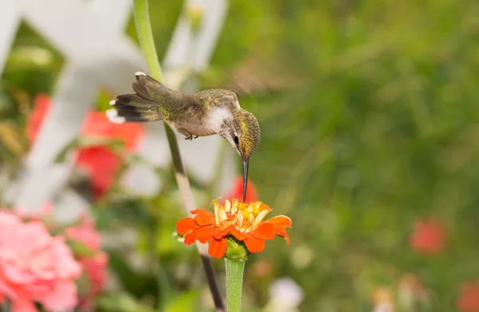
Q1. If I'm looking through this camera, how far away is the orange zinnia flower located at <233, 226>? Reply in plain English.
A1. The orange zinnia flower located at <233, 226> sits 43.1 cm from the camera.

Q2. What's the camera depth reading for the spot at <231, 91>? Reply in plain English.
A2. The distance from the camera to the spot at <231, 91> is 46.3 cm.

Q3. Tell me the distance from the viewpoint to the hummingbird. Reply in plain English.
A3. The hummingbird sits 45.9 cm from the camera.

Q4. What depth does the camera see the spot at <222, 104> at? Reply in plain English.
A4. Seen from the camera, the spot at <222, 104> lies at a depth of 45.3 cm.

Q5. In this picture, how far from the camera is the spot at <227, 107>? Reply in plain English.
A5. The camera depth at the spot at <227, 107> is 45.0 cm.

